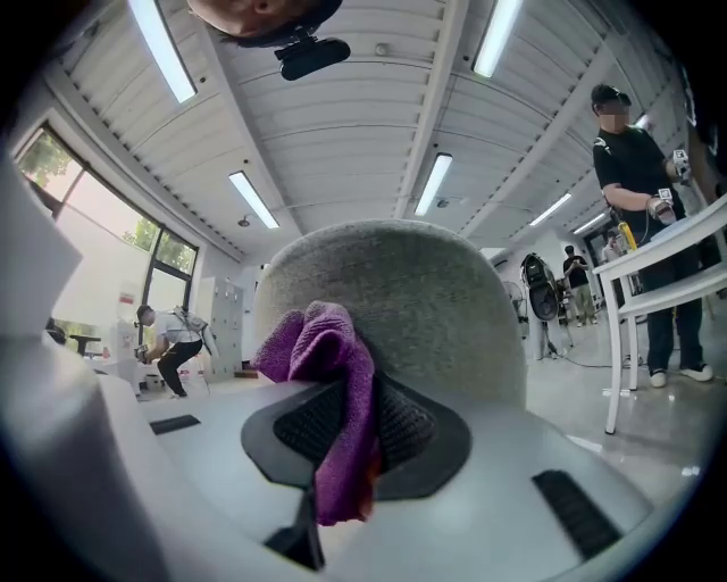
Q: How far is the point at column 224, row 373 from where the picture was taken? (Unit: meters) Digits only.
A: 2.52
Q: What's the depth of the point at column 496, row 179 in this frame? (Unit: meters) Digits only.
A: 2.31
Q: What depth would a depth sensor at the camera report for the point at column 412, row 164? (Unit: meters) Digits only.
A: 2.01
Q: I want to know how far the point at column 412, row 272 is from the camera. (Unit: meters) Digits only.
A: 0.12
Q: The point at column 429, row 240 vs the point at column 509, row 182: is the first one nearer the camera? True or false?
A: true
